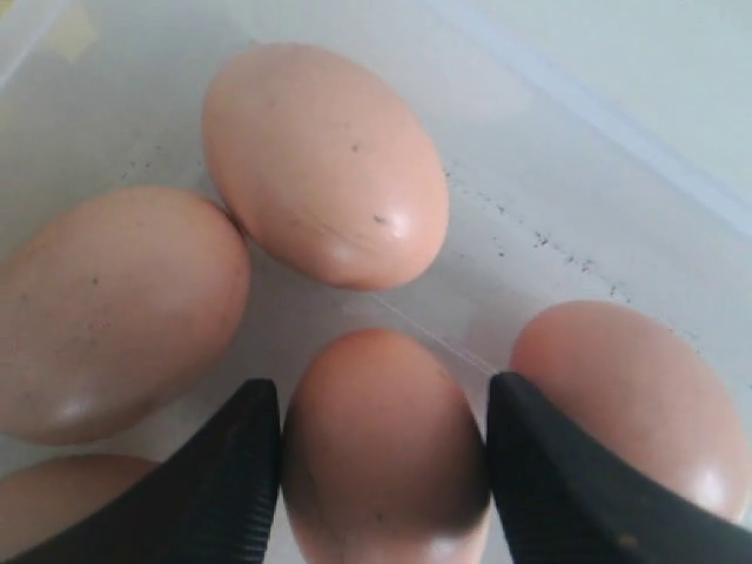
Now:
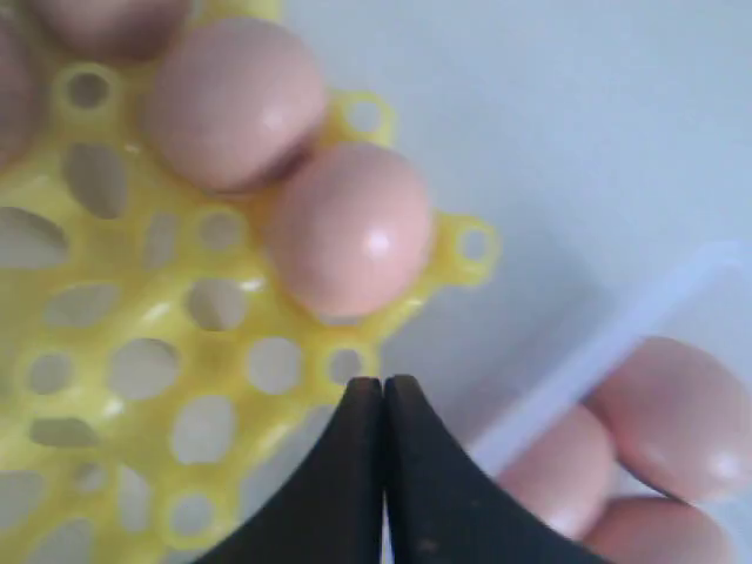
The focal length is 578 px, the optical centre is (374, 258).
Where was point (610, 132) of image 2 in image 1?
out of view
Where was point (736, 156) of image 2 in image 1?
out of view
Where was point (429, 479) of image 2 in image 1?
on the gripper
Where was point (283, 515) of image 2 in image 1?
on the gripper
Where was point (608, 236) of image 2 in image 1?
out of view
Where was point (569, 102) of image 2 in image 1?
out of view
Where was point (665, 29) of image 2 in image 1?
out of view
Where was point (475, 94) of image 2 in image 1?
out of view
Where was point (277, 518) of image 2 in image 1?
on the gripper
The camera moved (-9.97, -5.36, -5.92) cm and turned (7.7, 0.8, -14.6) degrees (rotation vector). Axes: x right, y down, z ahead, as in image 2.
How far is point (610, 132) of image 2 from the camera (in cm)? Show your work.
In image 1: out of view, so can't triangulate
Depth ~ 22.1 cm
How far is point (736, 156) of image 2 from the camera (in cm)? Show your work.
In image 1: out of view, so can't triangulate
Depth ~ 23.0 cm
